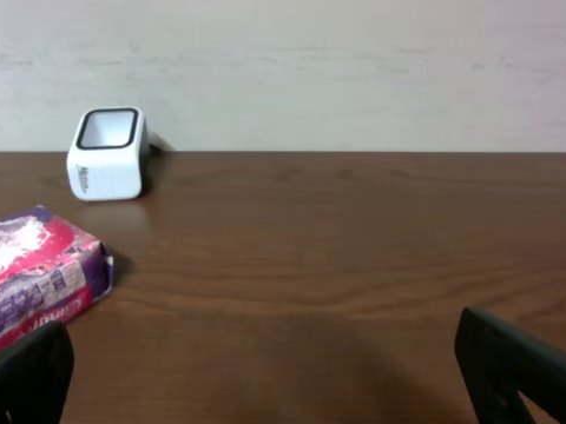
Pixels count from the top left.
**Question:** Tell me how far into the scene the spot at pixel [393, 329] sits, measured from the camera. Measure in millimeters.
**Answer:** 313 mm.

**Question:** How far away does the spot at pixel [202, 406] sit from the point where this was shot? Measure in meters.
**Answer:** 0.250 m.

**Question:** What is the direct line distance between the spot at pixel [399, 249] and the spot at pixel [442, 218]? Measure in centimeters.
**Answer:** 9.0 cm.

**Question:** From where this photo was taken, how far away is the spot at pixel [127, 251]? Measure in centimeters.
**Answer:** 38.5 cm.

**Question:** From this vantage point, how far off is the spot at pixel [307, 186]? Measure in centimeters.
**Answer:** 51.4 cm.

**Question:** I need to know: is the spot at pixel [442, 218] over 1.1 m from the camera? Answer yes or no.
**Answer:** No.

